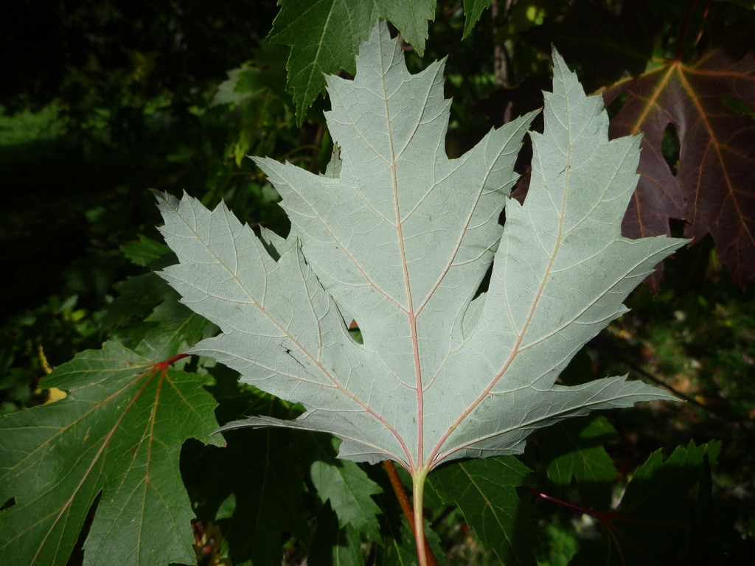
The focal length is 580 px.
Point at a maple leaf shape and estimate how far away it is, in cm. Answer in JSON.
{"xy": [422, 272], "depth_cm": 15.8}
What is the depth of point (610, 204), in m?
0.15
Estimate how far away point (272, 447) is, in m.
0.21
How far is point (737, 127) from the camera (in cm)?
20.4
